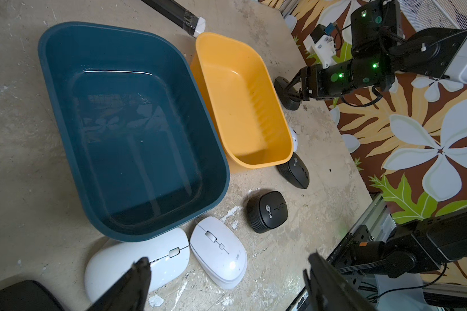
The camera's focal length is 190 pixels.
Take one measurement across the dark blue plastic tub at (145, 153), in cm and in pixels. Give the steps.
True size ≈ 16.4 cm
Edges: (63, 144), (202, 100)
Size in the image = √((202 - 63)² + (144 - 100)²) = 146 px
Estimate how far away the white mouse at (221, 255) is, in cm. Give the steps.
True size ≈ 9.3 cm
Edges: (198, 223), (240, 280)
Size in the image = √((240 - 198)² + (280 - 223)²) = 71 px
Depth = focal length × true size / size in the image = 190 × 9.3 / 71 = 24.9 cm
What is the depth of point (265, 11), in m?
0.654
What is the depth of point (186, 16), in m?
0.398
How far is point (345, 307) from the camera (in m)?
0.068
